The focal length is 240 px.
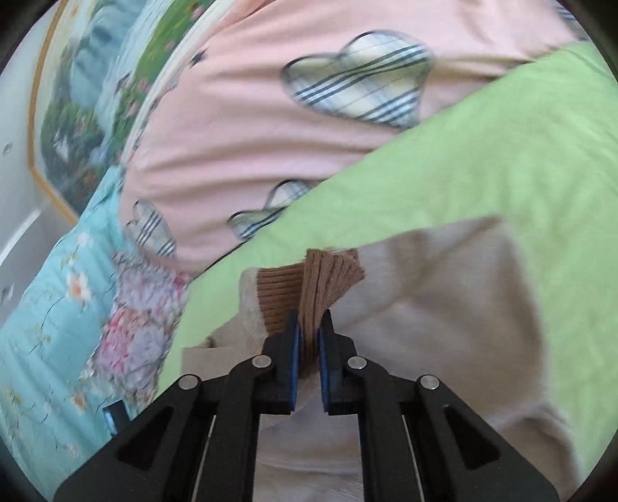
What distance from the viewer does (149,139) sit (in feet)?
1.183

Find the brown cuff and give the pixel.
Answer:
(328,282)

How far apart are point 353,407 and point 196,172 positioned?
1.387ft

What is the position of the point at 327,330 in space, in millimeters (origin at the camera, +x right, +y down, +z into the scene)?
(9, 33, 102)

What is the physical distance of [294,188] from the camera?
1.288ft

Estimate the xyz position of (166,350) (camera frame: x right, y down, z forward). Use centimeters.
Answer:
(-38.2, 25.9, 52.6)

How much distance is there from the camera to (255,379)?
0.070m

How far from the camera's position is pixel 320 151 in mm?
342

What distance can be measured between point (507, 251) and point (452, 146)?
6.46 inches

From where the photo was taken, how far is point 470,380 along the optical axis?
0.114m

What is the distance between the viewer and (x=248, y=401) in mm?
59

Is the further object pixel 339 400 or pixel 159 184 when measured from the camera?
pixel 159 184

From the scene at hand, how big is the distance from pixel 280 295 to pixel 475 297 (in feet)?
0.465

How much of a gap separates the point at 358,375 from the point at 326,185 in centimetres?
32.7

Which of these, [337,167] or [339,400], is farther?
[337,167]

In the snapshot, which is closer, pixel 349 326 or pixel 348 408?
pixel 348 408

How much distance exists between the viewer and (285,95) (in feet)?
0.920

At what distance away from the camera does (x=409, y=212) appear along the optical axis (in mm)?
247
